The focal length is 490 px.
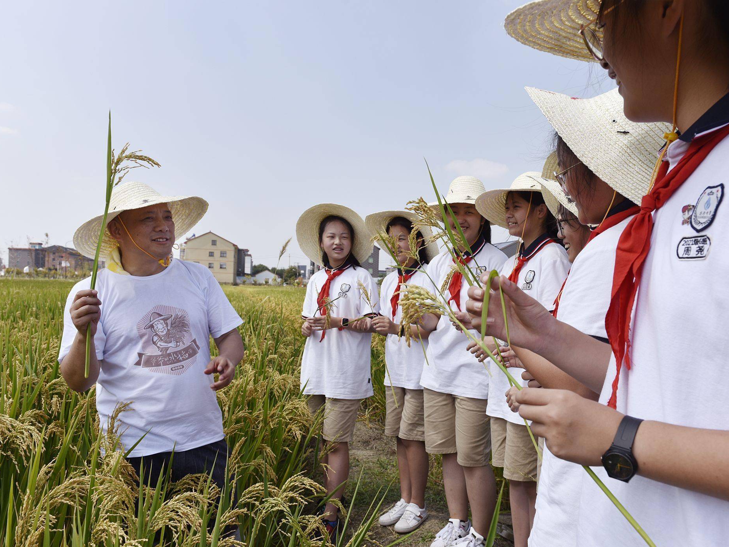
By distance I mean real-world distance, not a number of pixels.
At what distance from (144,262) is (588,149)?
82.7 inches

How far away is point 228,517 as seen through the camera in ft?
4.98

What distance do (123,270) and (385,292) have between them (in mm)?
2321

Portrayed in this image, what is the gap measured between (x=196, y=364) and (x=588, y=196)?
191 cm

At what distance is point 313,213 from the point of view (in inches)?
171

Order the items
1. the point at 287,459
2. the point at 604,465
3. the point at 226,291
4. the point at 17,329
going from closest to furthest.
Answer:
1. the point at 604,465
2. the point at 287,459
3. the point at 17,329
4. the point at 226,291

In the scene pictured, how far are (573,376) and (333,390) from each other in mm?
2488

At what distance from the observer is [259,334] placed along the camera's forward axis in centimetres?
570

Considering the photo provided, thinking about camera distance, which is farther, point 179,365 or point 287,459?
point 287,459

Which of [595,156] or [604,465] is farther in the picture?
[595,156]

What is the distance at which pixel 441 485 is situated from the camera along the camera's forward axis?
4.04 metres

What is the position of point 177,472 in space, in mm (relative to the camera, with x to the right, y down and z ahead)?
(-870, 923, 2293)

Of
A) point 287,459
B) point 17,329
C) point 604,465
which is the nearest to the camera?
point 604,465

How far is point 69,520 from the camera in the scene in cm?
184

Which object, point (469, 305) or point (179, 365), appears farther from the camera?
point (179, 365)

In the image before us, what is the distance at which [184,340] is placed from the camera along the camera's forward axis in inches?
96.2

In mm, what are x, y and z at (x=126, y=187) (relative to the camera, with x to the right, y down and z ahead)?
(-1257, -453, 2619)

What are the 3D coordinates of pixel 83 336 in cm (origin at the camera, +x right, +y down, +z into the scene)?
(-116, 26, 204)

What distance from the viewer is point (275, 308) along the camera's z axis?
883 centimetres

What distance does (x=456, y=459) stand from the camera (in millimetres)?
3227

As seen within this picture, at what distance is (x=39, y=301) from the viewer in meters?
7.89

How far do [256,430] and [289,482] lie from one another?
1182 mm

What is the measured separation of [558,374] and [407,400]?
2468 millimetres
